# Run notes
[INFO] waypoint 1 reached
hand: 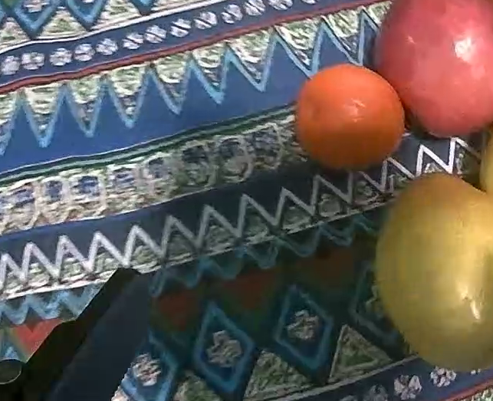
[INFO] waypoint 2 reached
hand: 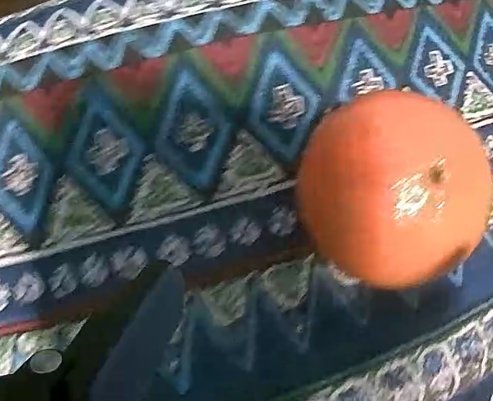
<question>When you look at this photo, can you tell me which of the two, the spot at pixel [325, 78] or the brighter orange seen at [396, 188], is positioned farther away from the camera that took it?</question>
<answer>The spot at pixel [325, 78]</answer>
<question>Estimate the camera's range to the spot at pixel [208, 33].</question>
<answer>16.9 centimeters</answer>
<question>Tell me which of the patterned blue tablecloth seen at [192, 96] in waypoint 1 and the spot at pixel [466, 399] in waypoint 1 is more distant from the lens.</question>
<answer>The patterned blue tablecloth seen at [192, 96] in waypoint 1</answer>
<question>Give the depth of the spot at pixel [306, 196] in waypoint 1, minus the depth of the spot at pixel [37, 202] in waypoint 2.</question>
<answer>5.1 centimeters</answer>
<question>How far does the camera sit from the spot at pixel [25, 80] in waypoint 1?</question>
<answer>23.2 centimeters</answer>
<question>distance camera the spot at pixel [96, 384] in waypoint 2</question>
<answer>7.8 centimeters</answer>
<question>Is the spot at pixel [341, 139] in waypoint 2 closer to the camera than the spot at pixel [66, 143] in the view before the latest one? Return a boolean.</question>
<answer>True</answer>
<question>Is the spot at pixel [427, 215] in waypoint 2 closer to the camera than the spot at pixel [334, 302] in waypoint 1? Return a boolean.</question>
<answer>True</answer>
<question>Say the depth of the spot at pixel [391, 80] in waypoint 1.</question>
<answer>18.3 centimeters</answer>
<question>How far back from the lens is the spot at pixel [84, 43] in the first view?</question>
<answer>24.2 centimeters</answer>
